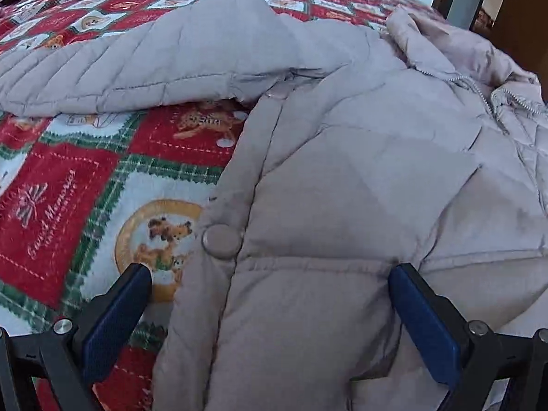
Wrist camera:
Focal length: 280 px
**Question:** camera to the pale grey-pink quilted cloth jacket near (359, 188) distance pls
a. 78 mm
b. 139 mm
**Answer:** b. 139 mm

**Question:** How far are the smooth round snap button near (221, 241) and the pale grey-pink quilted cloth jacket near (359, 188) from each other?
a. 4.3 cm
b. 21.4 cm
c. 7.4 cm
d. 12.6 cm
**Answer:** c. 7.4 cm

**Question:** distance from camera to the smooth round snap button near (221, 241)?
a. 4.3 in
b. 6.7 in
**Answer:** a. 4.3 in

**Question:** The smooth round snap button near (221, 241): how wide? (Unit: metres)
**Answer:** 0.016 m

